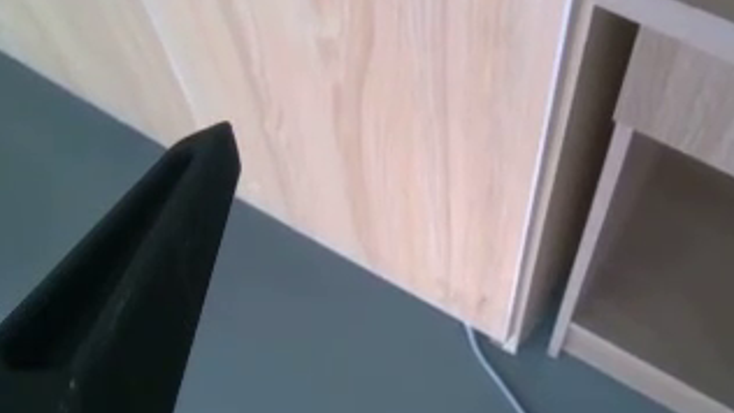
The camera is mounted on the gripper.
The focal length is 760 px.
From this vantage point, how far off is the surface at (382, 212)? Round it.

~83 cm

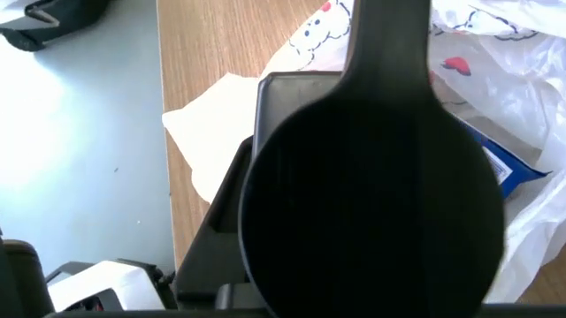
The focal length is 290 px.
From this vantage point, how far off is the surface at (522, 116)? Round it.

~24 cm

